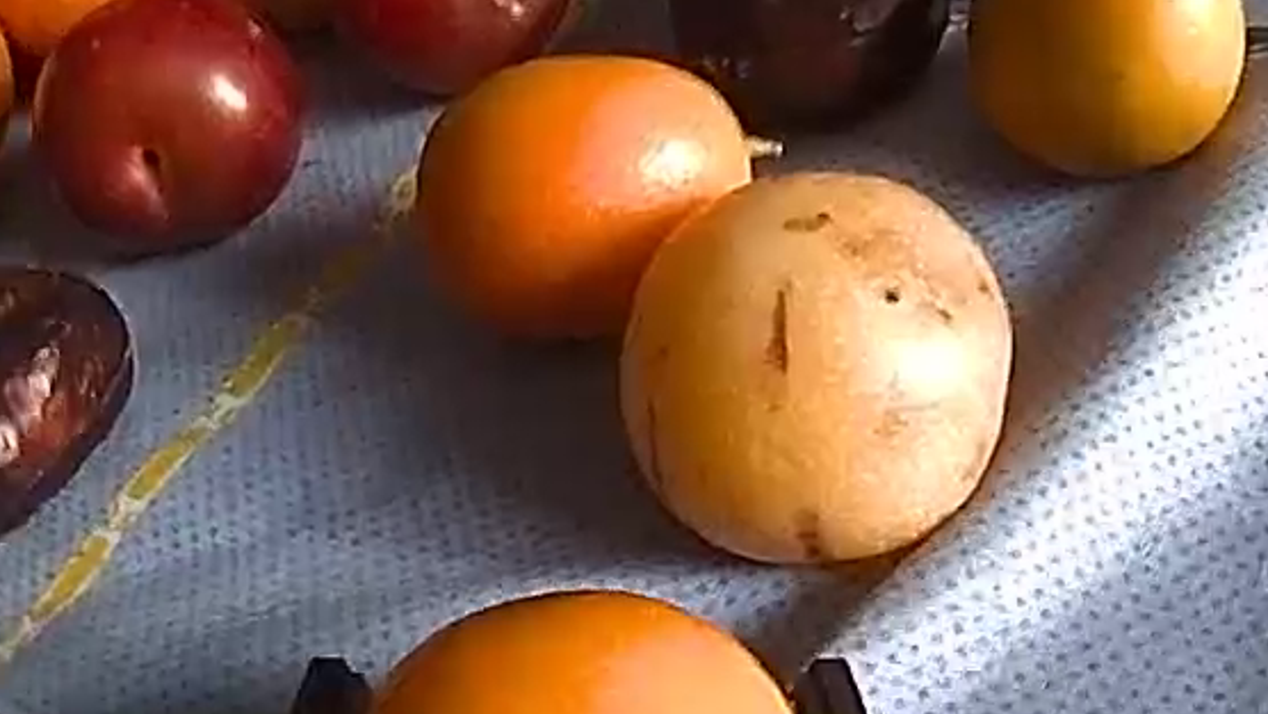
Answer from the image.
Q: If the yellow fruit near (815, 363) were moved to the other side of the plums, which way would it travel in the picture, left or right?
A: left
Q: Would rotating the camera to the right push the plums further from the centre of view?
A: yes
